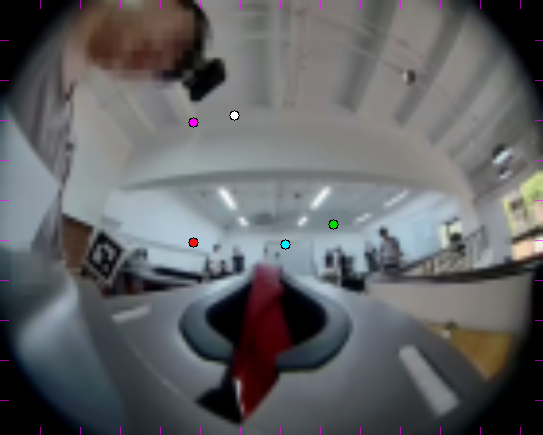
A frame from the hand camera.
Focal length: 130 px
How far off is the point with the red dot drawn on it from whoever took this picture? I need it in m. roughly 3.93 m
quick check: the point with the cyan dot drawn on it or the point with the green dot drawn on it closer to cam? the point with the cyan dot drawn on it
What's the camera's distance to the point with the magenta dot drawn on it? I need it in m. roughly 1.65 m
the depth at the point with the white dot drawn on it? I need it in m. roughly 1.67 m
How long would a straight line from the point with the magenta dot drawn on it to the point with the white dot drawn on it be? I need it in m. roughly 0.70 m
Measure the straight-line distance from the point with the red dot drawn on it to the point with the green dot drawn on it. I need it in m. roughly 5.75 m
